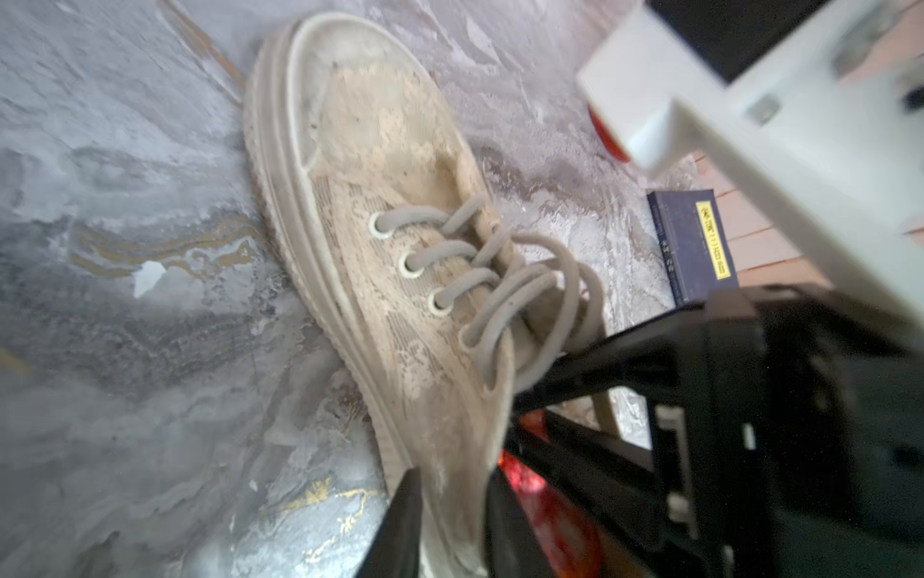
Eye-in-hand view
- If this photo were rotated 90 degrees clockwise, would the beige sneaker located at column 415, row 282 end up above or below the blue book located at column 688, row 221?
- above
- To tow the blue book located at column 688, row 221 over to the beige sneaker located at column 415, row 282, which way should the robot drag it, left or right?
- left
